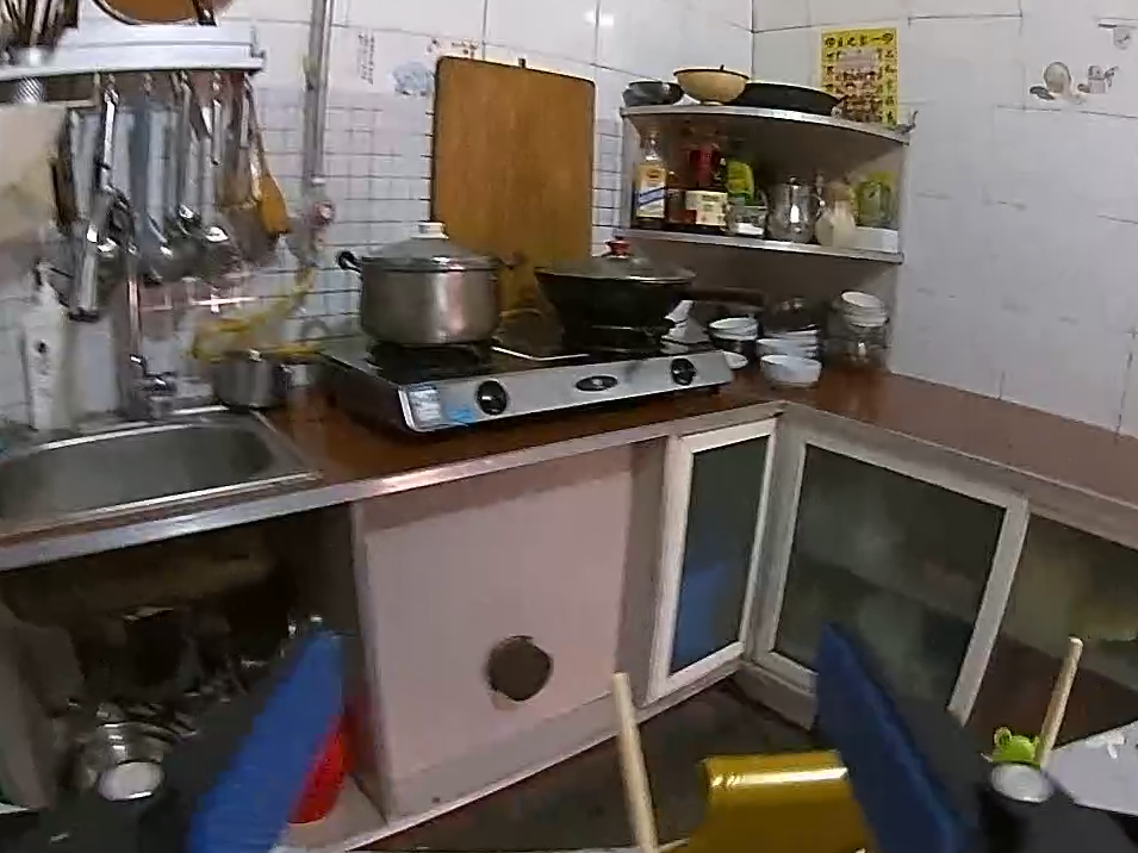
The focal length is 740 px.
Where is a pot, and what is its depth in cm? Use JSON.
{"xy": [431, 294], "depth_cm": 114.2}
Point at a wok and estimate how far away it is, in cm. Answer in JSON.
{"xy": [616, 288], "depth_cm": 136.0}
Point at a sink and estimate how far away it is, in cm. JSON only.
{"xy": [134, 467], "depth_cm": 92.8}
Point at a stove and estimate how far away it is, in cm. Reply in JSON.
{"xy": [539, 384], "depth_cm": 116.8}
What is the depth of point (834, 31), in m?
1.767
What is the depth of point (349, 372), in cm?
118.6
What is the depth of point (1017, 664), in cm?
115.7
